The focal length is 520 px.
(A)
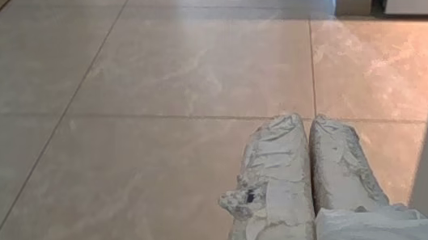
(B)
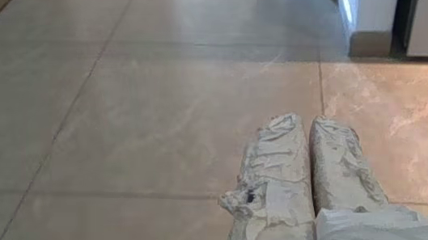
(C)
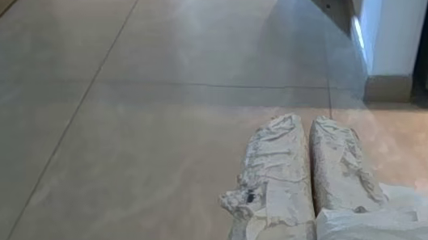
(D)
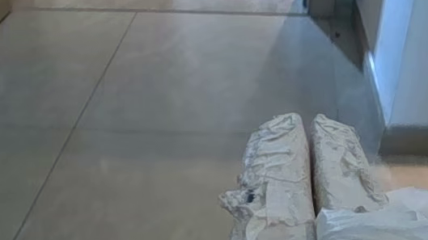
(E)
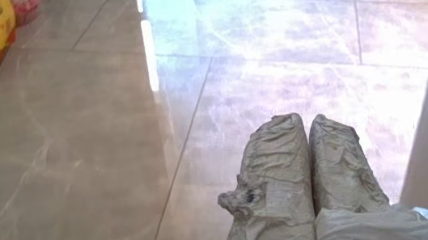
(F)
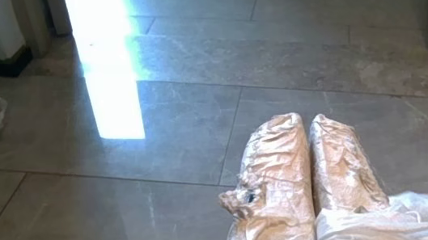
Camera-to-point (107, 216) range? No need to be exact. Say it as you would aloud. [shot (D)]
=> Three feet
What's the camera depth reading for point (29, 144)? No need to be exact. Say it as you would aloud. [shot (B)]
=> Four feet
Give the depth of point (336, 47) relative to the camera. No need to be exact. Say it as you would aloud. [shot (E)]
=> Five feet
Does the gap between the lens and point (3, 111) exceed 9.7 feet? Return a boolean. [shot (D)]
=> False
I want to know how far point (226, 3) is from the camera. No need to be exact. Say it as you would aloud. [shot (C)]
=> Six feet
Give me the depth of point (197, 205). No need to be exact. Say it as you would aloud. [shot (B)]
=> Three feet
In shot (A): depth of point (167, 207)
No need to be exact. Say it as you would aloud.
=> Three feet
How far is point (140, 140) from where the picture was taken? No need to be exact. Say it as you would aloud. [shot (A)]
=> Four feet
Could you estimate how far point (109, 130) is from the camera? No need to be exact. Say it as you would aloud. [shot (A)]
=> Four feet
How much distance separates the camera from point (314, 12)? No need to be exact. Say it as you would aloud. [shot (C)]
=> Six feet
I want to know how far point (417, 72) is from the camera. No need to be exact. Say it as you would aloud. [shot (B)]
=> Five feet
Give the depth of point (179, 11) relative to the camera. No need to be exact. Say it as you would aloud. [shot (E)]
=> Six feet
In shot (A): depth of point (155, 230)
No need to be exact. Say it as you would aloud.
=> Three feet
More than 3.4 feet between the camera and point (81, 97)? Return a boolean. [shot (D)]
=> True
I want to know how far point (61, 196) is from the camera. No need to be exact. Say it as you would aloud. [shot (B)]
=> Four feet
